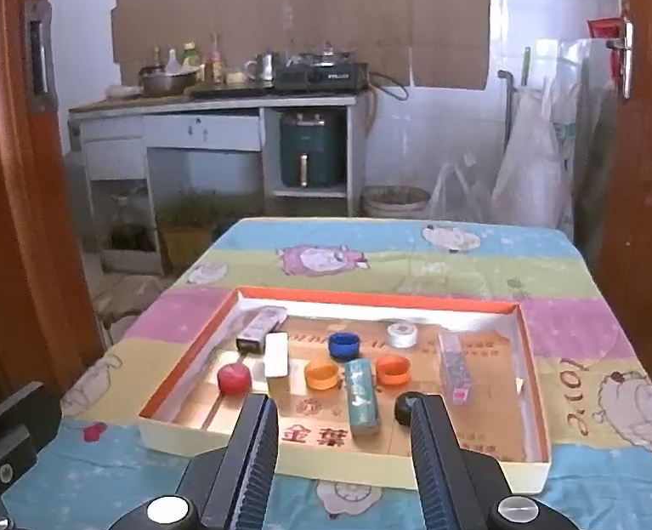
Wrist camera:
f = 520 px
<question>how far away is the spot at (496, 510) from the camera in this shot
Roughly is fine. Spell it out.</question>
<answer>seventy-six millimetres</answer>
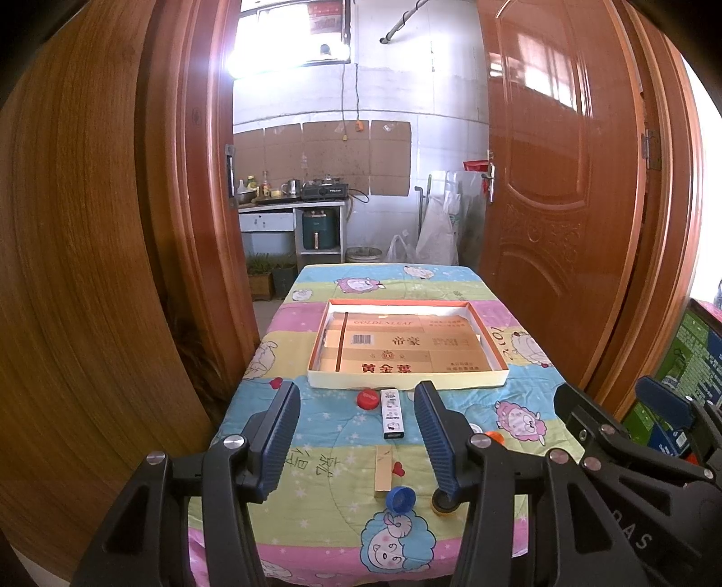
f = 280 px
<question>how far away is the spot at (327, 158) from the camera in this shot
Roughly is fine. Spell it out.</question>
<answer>two thousand twenty-four millimetres</answer>
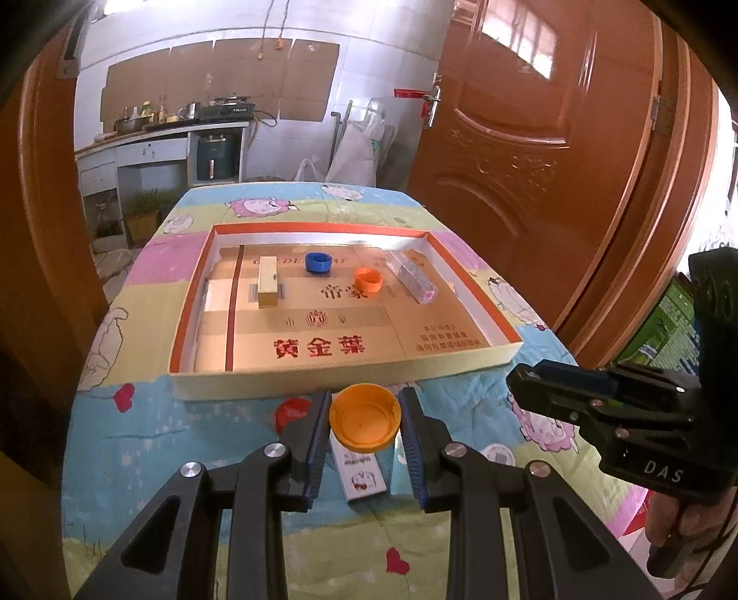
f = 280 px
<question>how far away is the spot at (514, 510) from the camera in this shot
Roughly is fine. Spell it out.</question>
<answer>sixty-two millimetres</answer>
